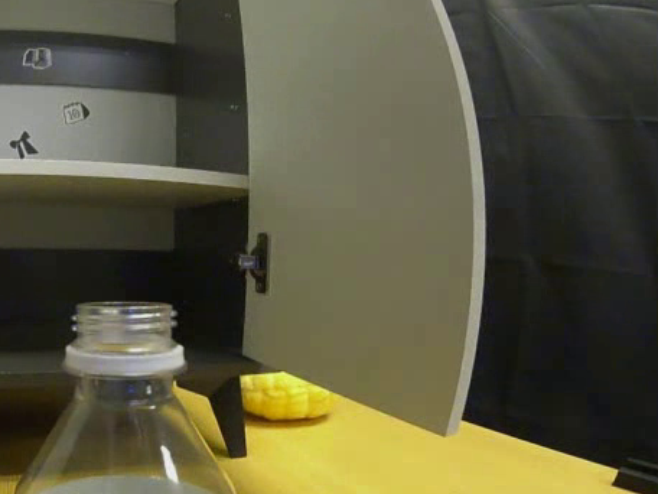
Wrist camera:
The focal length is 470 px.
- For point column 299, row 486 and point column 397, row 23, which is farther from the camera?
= point column 299, row 486
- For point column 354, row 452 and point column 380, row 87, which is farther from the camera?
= point column 354, row 452
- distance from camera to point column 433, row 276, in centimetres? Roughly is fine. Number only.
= 29
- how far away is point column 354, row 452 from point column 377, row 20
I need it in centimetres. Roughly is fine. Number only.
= 49
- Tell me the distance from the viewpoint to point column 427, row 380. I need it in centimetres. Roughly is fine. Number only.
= 29
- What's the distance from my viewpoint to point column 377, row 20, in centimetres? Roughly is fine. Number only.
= 32
